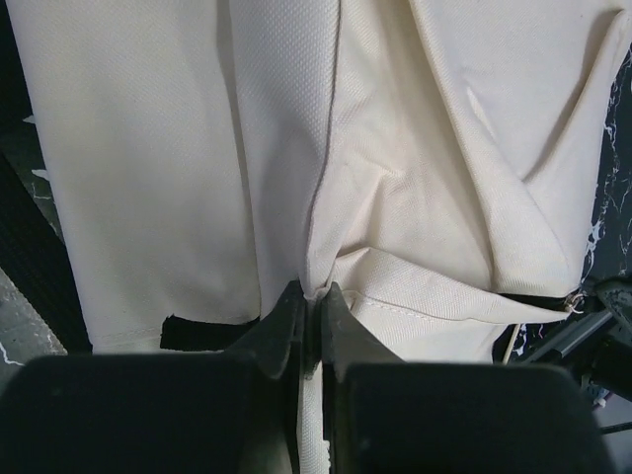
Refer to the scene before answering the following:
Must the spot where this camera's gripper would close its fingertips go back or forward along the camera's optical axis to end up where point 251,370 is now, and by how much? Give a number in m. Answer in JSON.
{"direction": "back", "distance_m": 0.110}

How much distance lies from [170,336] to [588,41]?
0.901 feet

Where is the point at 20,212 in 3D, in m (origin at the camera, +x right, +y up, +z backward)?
(-0.131, 0.012, -0.168)

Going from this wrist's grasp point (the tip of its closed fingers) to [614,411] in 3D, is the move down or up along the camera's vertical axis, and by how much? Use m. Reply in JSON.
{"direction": "down", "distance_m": 0.234}

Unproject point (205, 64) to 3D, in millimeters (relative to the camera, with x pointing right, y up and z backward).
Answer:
(-48, 76, -165)

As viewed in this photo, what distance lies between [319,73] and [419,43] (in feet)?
0.225

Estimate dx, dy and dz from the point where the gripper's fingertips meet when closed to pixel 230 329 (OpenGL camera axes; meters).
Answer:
(-0.042, -0.026, -0.047)

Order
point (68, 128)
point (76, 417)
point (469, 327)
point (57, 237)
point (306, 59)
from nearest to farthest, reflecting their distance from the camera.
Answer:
point (76, 417) → point (306, 59) → point (68, 128) → point (57, 237) → point (469, 327)

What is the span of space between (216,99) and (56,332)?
136mm

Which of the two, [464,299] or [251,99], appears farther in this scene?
[464,299]

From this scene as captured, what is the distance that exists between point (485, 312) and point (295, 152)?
0.436 feet

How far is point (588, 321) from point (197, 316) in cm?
49.4

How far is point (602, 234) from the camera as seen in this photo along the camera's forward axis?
444 millimetres

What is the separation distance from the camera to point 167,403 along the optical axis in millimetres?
31

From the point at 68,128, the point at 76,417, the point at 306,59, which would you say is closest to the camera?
the point at 76,417

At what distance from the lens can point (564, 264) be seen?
212mm

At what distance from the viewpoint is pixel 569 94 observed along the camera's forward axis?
212 millimetres

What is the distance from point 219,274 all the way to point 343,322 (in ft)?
0.344

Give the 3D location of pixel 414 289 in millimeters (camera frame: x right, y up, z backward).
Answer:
(46, -23, -182)

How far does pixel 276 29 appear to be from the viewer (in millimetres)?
133

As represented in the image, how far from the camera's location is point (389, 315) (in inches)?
6.99

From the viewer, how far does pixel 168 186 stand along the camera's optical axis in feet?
0.574

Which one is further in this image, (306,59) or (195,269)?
(195,269)

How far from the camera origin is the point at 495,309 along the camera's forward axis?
0.205 meters

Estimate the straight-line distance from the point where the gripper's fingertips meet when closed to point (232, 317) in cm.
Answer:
6.5

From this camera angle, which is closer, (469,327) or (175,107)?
(175,107)

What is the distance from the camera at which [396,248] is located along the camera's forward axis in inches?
7.76
